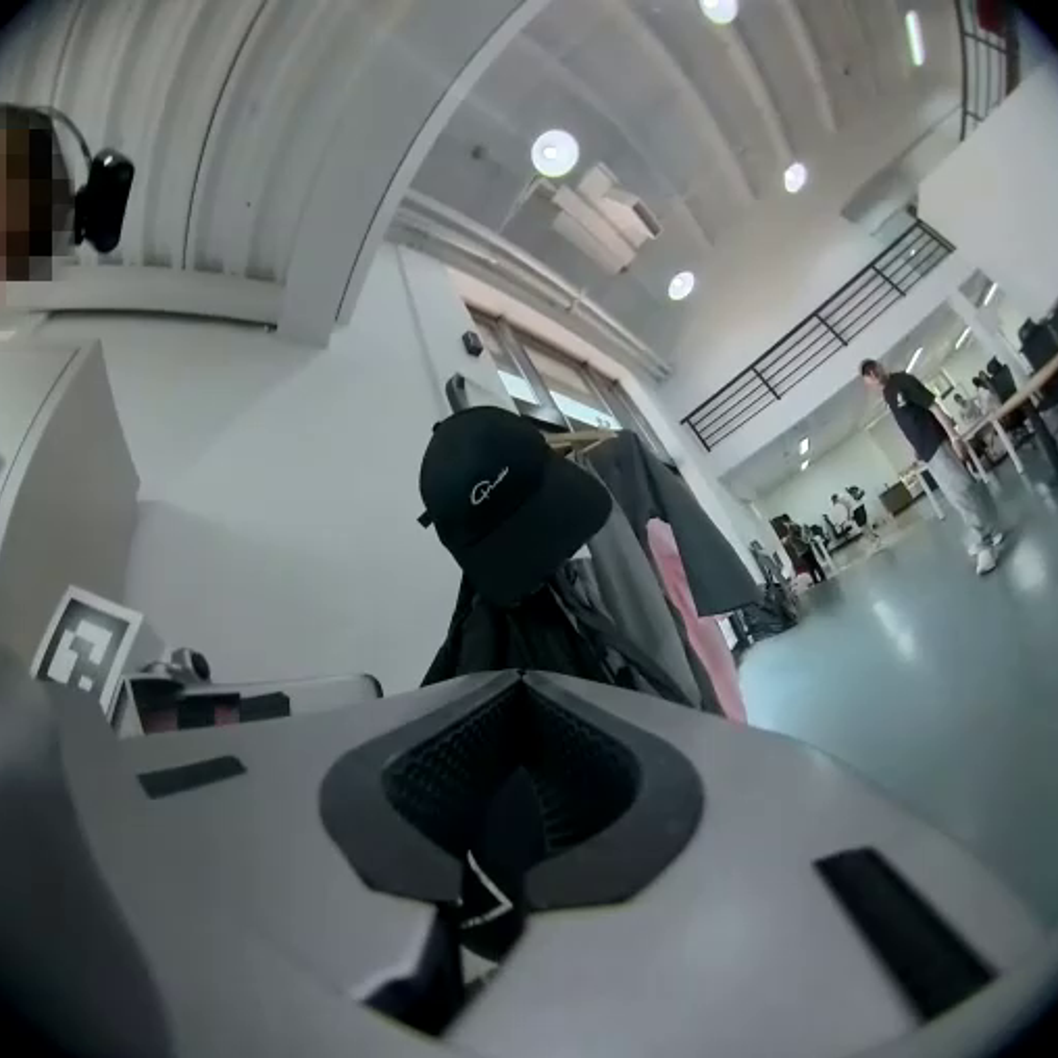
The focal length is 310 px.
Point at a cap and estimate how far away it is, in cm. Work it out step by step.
Location: (511, 505)
Endpoints: (445, 545), (550, 447)
Size in the image = sqrt((550 - 445)^2 + (545 - 447)^2) = 144 px
Real size ≈ 15.1 cm
Distance from the camera = focal length * real size / size in the image = 310 * 15.1 / 144 = 32.5 cm
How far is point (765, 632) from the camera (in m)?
2.915
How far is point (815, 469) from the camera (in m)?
5.066
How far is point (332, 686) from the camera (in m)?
0.142
